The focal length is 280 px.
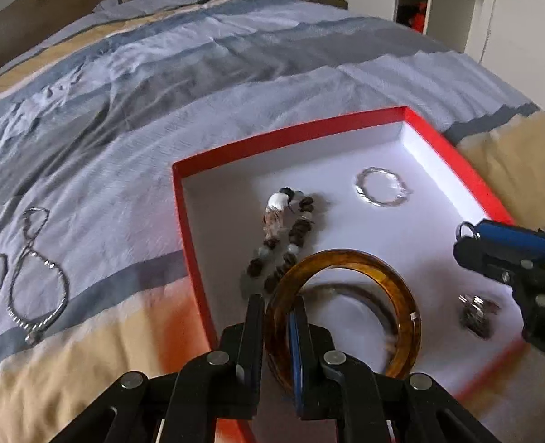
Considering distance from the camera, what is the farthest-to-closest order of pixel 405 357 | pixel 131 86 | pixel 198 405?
pixel 131 86
pixel 405 357
pixel 198 405

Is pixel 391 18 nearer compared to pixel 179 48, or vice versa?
pixel 179 48

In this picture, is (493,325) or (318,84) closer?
(493,325)

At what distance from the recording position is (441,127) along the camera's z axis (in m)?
0.243

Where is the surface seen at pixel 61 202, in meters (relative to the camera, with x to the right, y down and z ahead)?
(-0.214, -0.022, 0.224)

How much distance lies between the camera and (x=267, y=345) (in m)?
0.109

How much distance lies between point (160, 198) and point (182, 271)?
0.073 meters

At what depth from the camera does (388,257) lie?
0.572 feet

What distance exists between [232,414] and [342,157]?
0.686ft

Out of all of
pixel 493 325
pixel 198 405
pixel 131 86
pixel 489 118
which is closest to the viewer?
pixel 198 405

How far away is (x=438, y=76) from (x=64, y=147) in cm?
53.3

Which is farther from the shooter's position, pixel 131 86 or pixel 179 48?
pixel 179 48

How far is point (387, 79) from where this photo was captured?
31.3 centimetres

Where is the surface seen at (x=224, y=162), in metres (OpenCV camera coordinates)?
(-0.035, -0.043, 0.199)

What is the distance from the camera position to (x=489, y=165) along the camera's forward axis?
210mm

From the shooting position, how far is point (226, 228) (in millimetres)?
191

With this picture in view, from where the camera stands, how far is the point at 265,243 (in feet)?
0.587

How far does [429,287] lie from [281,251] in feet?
0.337

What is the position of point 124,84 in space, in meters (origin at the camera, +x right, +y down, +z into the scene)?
(-0.251, -0.234, 0.386)

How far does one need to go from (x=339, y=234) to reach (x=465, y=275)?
99 millimetres

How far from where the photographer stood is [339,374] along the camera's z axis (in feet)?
0.230

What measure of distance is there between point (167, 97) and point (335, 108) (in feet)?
0.693

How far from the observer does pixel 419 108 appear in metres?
0.267
